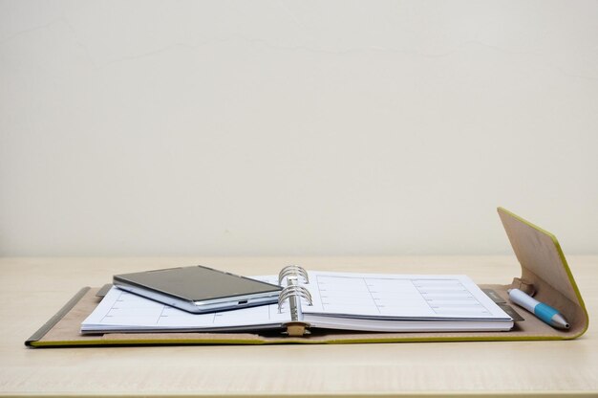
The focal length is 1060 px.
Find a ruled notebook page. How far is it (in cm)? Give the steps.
Pixel: (399, 297)
Opposite edges: (309, 291), (508, 316)
Span in the image = √((508 - 309)² + (316 - 291)²) = 201 px
Physical span ≈ 14.2 cm
Distance = focal length · physical span / span in the image = 1060 · 14.2 / 201 = 74.9 cm
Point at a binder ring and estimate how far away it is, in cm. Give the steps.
Pixel: (295, 294)
Opposite edges: (278, 298), (309, 293)
Span in the image = √((309 - 278)² + (298 - 293)²) = 31 px
Physical span ≈ 2.2 cm
Distance = focal length · physical span / span in the image = 1060 · 2.2 / 31 = 75.2 cm
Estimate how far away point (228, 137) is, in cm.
99.3
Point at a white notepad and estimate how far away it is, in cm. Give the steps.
Pixel: (326, 306)
Opposite edges: (81, 325), (494, 302)
Span in the image = √((494 - 81)² + (325 - 302)²) = 414 px
Physical span ≈ 27.9 cm
Distance = focal length · physical span / span in the image = 1060 · 27.9 / 414 = 71.4 cm
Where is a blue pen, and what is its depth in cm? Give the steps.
Pixel: (539, 309)
Opposite edges: (508, 290), (568, 327)
Span in the image = √((568 - 508)² + (327 - 290)²) = 70 px
Physical span ≈ 4.9 cm
Distance = focal length · physical span / span in the image = 1060 · 4.9 / 70 = 74.2 cm
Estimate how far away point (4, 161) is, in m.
0.99
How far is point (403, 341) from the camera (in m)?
0.69
